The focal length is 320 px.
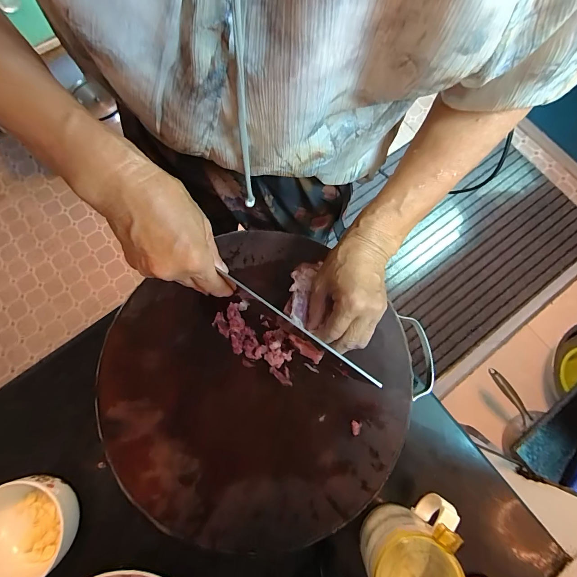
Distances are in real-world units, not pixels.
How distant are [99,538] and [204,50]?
0.491m

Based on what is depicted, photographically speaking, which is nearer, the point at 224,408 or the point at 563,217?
the point at 224,408

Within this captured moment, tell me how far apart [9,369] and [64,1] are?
151.5 centimetres

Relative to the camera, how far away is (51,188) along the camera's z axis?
1353 mm

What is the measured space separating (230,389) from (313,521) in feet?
0.550

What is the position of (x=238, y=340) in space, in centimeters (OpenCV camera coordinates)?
(-6.0, 6.2, 38.6)

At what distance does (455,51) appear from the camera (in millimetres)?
165

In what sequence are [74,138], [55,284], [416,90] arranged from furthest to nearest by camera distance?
1. [55,284]
2. [74,138]
3. [416,90]

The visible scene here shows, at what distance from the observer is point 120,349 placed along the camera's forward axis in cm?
39.5

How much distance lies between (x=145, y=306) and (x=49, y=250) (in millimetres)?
1187

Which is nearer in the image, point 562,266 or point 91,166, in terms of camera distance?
point 91,166

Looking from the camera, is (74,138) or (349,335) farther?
(349,335)

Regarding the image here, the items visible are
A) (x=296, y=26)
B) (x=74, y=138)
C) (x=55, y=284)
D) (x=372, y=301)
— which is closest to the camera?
(x=296, y=26)

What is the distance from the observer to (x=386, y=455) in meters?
0.359

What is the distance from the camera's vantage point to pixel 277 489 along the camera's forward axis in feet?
1.146

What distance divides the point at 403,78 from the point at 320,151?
96 mm

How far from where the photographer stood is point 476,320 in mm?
1215

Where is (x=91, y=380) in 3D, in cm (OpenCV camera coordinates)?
(-27.3, 12.8, 44.6)

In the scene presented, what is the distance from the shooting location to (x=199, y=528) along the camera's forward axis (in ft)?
1.142

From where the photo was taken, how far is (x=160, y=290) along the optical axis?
40.7 cm

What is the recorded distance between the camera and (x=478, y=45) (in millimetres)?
163

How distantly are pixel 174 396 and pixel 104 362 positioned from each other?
0.314 ft

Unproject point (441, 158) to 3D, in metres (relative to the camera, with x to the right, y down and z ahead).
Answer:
(0.147, -0.125, 0.309)
